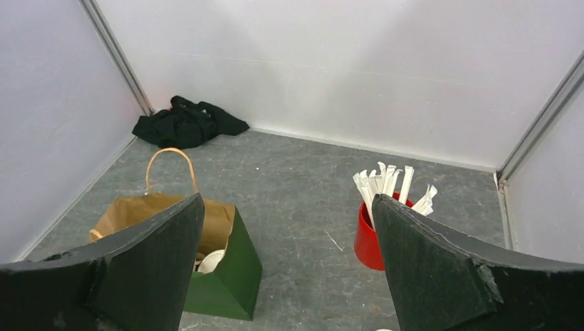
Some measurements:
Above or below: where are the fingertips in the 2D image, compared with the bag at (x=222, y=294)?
Above
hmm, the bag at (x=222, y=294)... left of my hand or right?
Left
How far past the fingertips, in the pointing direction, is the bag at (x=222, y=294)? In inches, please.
~2.4in
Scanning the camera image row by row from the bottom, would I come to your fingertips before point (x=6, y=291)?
No
